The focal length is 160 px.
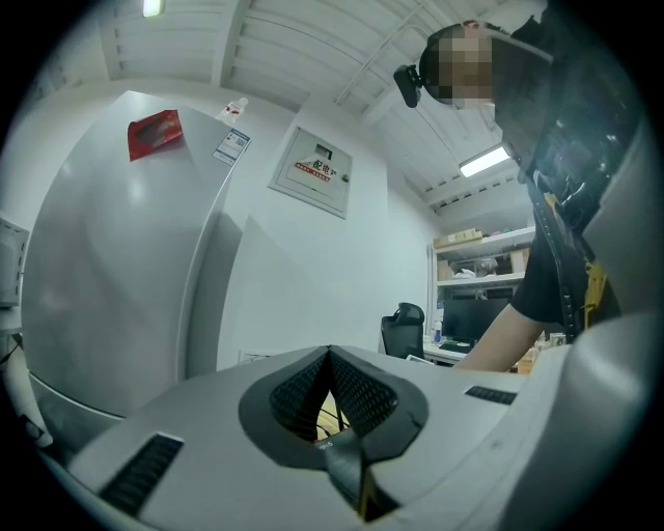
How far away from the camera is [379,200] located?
114.1 centimetres

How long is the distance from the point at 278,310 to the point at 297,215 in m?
0.48

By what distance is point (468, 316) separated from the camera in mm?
1133

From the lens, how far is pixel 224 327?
1.796 ft

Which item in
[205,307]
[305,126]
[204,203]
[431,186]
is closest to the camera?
[204,203]

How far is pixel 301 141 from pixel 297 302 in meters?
0.98

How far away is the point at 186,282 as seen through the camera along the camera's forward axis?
0.892ft

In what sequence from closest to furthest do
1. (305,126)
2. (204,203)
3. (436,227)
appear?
(204,203) → (305,126) → (436,227)

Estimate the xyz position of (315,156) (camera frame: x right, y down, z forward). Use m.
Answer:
(-0.105, -0.709, 0.877)

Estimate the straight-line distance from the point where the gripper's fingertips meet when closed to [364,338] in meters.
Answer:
0.90

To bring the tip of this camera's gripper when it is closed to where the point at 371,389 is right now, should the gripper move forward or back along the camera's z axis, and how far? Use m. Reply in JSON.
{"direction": "back", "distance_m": 0.046}

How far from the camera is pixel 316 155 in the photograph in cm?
88.3

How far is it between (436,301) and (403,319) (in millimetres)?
957

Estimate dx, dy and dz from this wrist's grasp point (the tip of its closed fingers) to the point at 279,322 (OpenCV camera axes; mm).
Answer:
(-245, 197, 555)

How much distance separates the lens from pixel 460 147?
127.5 centimetres

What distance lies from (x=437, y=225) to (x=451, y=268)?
38.20 inches

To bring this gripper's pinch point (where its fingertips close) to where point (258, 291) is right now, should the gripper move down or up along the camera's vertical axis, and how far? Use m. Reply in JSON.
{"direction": "down", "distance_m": 0.056}

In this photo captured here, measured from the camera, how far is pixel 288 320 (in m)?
0.69

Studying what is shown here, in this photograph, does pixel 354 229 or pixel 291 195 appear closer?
pixel 291 195

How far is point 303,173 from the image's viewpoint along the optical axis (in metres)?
0.82

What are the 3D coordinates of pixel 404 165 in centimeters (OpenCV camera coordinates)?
(96.2, -136.3, 178.0)

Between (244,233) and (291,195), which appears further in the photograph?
(291,195)

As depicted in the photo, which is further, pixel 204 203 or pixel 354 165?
pixel 354 165

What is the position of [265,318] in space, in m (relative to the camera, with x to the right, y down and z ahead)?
(-0.293, 0.228, 0.635)

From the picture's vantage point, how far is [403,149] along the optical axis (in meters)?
1.55

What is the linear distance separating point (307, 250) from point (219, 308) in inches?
21.02

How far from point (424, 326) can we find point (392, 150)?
220.5cm
